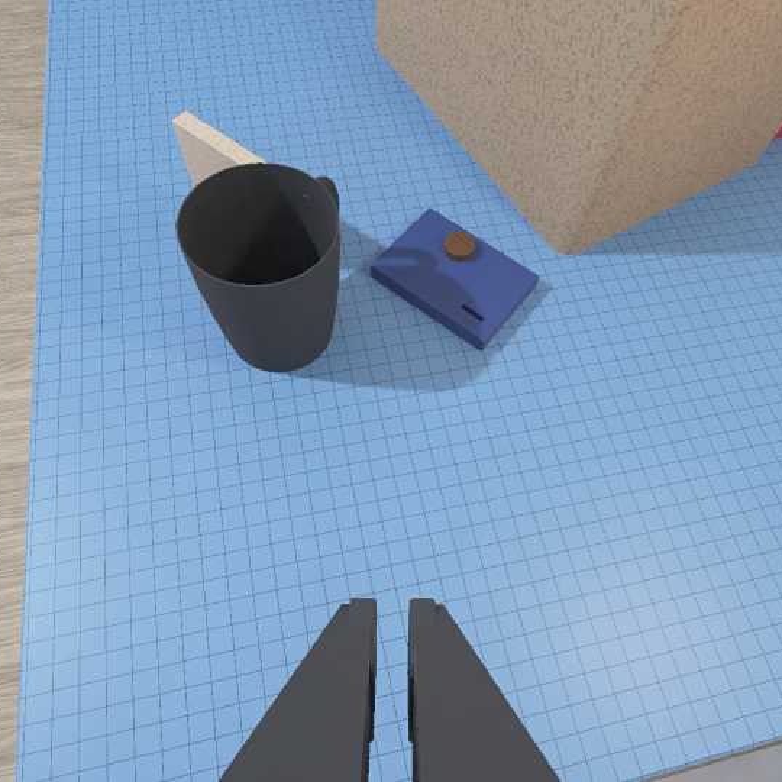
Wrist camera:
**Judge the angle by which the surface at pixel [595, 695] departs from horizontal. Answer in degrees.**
0 degrees

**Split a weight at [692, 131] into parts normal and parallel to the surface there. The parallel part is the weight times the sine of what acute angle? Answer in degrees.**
90 degrees

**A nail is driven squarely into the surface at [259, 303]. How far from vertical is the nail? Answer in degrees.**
89 degrees

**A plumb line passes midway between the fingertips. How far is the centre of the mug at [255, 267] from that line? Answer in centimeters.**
24 centimeters

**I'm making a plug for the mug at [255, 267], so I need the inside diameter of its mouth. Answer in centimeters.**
9 centimeters

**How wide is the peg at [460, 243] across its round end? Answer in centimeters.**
2 centimeters

